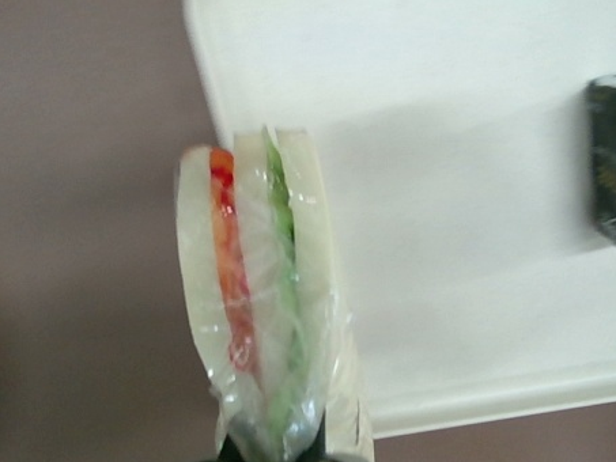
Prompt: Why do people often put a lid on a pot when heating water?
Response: A lid keeps the heat in, so the water boils faster.

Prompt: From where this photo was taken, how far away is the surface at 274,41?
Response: Roughly 0.247 metres.

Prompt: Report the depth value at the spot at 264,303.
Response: Roughly 0.153 metres.

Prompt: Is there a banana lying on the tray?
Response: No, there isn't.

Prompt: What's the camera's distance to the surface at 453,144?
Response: Roughly 0.254 metres.

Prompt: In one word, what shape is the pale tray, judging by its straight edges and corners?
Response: Rectangular

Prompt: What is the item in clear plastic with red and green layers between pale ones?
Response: It is a wrapped sandwich.

